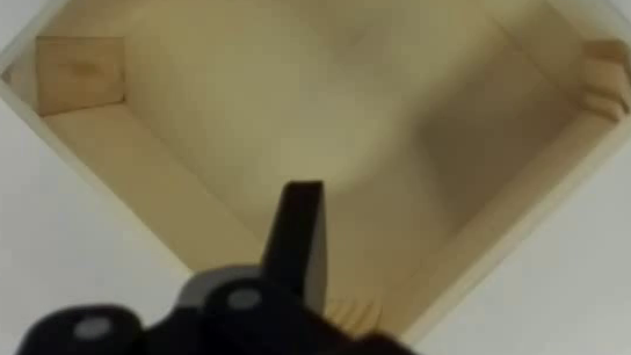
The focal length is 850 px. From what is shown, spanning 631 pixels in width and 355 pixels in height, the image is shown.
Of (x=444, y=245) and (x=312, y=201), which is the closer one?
(x=312, y=201)

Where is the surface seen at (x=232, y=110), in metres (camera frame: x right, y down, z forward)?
(-0.026, -0.022, 0.279)

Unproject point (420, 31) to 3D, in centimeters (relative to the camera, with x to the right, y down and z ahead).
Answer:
(3.4, -4.6, 26.6)

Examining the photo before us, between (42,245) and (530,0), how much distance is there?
0.594 feet

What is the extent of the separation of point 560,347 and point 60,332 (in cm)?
20.5

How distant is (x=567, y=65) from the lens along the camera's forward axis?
0.851 ft

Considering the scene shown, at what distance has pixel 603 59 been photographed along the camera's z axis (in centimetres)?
23.1

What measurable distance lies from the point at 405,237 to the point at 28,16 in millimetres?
144

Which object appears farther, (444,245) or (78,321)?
(444,245)

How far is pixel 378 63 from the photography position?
0.270 meters

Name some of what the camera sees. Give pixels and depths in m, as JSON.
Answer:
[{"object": "wooden box", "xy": [317, 9], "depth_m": 0.270}]

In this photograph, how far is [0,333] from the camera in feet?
1.006

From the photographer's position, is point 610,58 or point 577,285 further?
point 577,285

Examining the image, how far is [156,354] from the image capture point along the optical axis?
0.111 metres

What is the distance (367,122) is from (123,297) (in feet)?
0.333

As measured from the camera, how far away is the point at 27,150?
0.967ft

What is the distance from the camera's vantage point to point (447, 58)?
0.266m

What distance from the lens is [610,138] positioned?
8.15 inches
